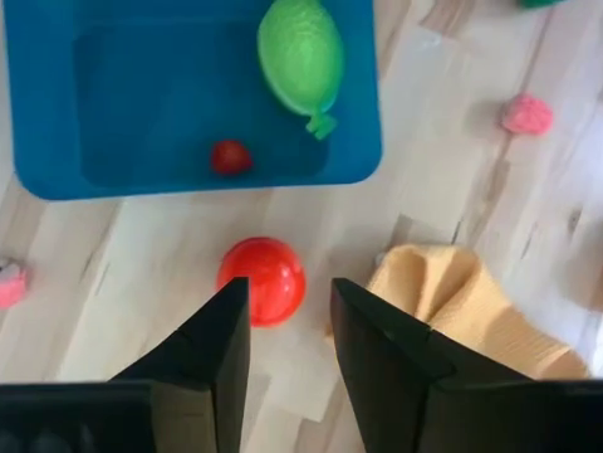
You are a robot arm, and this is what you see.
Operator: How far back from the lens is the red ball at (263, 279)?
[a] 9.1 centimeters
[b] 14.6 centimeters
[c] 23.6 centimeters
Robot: c
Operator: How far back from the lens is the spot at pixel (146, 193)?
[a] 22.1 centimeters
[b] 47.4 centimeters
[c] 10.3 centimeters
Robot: a
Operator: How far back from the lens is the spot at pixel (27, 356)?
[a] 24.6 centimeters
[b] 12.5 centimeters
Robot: a
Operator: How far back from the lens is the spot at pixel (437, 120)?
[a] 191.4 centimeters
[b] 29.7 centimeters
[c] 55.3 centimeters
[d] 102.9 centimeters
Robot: b
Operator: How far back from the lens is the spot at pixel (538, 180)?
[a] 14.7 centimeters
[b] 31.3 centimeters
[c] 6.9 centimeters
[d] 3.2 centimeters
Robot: b
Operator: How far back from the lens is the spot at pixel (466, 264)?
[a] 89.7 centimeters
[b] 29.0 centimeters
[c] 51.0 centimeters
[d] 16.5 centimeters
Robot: b
